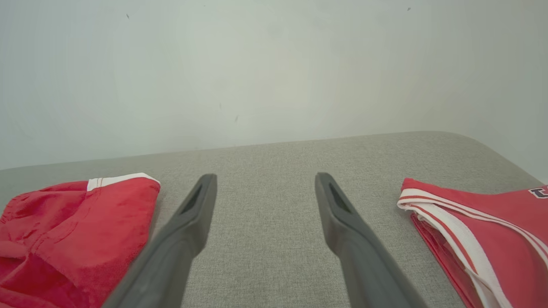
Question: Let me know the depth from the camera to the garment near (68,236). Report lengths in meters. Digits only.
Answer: 0.213

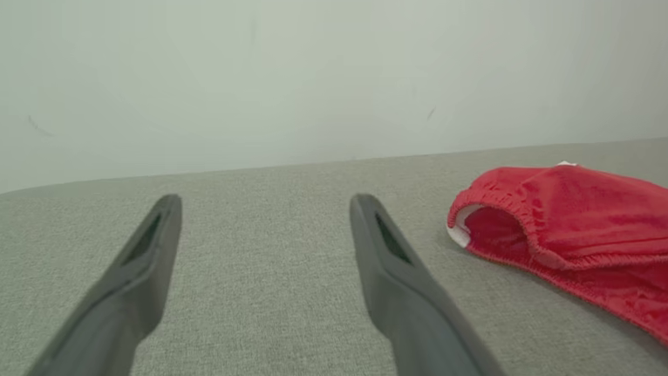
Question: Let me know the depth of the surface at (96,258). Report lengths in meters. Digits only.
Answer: 0.294

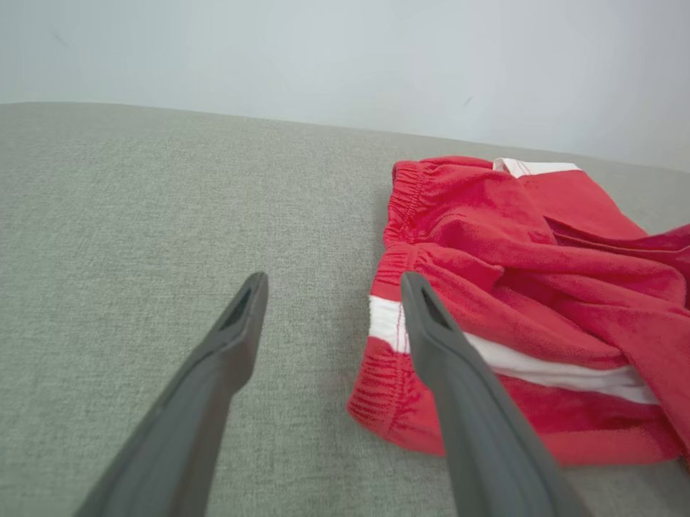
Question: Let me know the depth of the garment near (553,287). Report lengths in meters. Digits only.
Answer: 0.177

